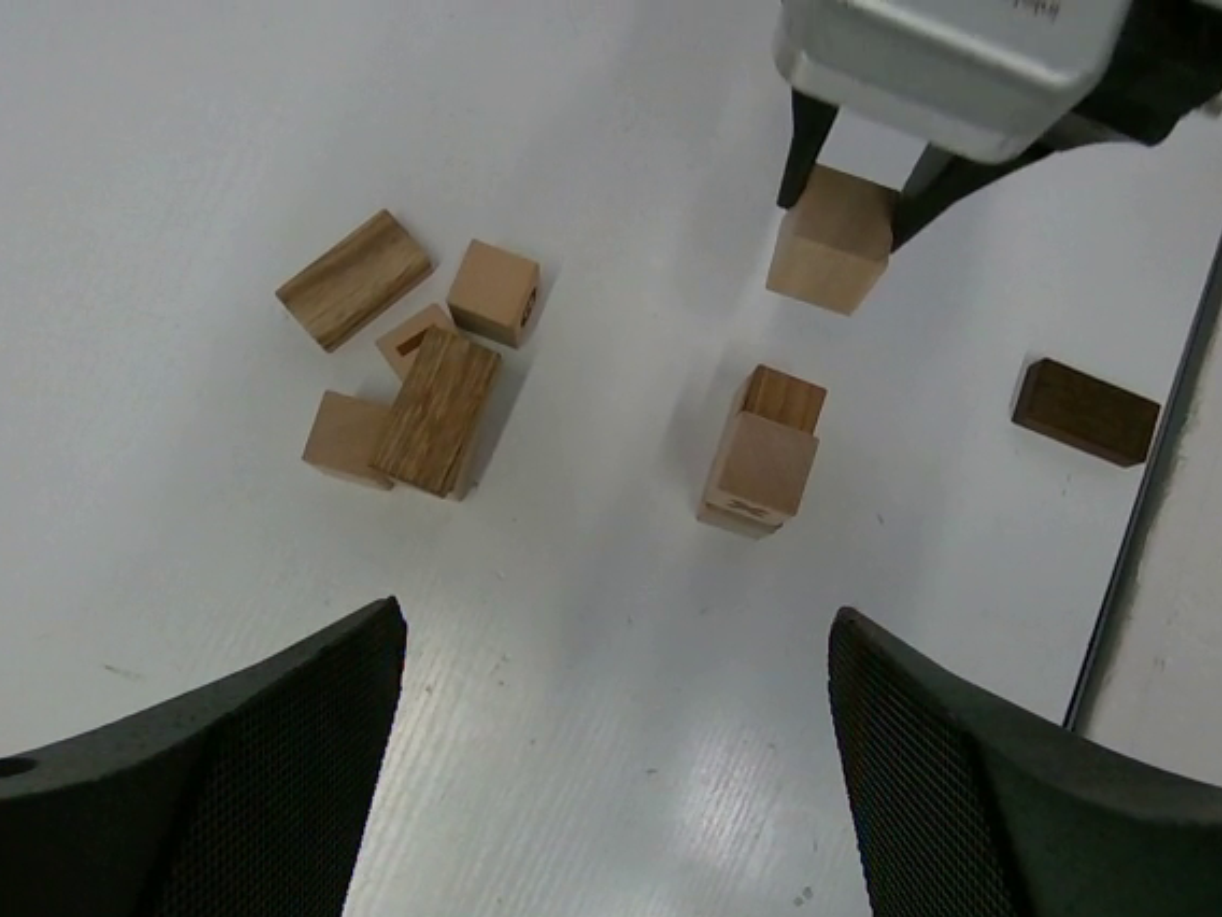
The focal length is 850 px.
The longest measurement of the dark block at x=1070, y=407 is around 6.3 cm.
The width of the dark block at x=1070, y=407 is 3.3 cm.
